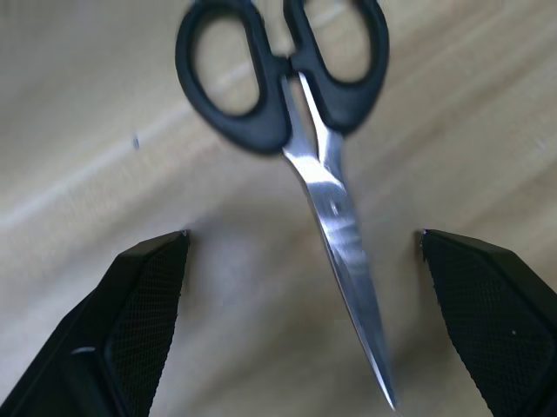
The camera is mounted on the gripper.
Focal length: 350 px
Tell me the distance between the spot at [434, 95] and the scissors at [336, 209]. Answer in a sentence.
A string stretched from the spot at [434, 95] to the scissors at [336, 209] would measure 5.2 cm.
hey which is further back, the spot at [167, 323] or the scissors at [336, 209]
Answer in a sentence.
When the spot at [167, 323] and the scissors at [336, 209] are compared by camera distance, the farther is the scissors at [336, 209].
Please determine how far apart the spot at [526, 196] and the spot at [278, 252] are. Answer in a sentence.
The real-world distance between the spot at [526, 196] and the spot at [278, 252] is approximately 8.6 cm.
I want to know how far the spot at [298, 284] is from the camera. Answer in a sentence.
In camera coordinates, the spot at [298, 284] has a depth of 10.9 cm.
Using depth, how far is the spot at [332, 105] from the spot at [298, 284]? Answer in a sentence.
distance from the spot at [332, 105] to the spot at [298, 284] is roughly 5.8 cm
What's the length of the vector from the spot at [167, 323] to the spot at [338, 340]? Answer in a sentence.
The spot at [338, 340] lies at a distance from the spot at [167, 323] of about 5.4 cm.
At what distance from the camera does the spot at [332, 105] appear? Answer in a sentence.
Looking through the camera, the spot at [332, 105] is about 10.8 cm away.
